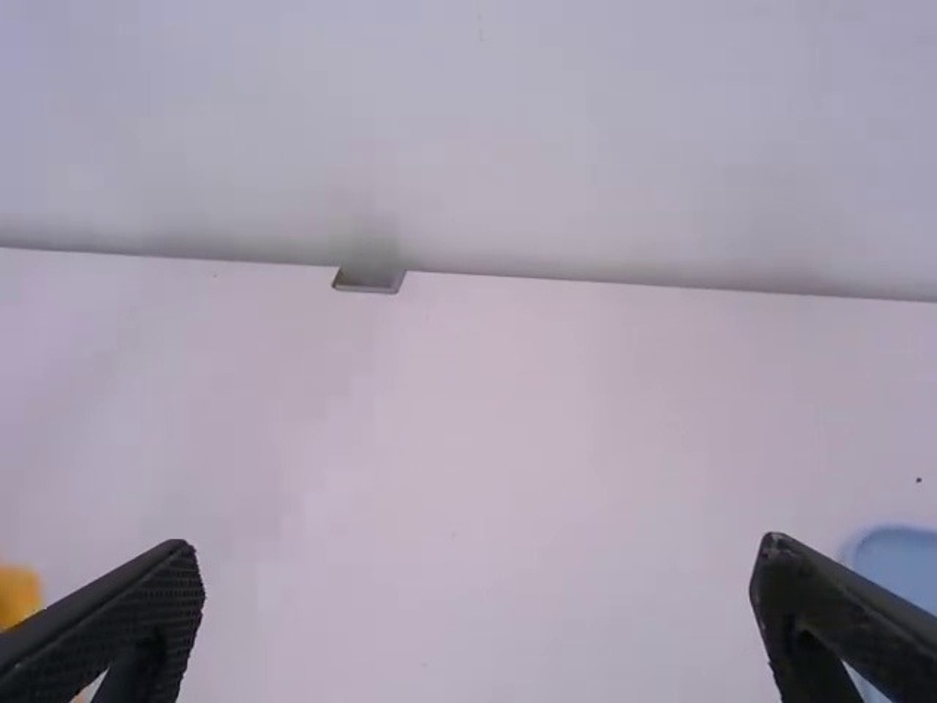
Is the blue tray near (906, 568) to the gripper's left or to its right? To center on the blue tray near (906, 568), the arm must translate right.
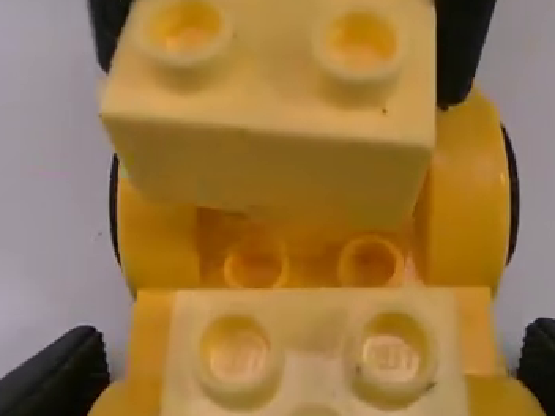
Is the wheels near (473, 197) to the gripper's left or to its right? To center on the wheels near (473, 197), the arm must translate right.
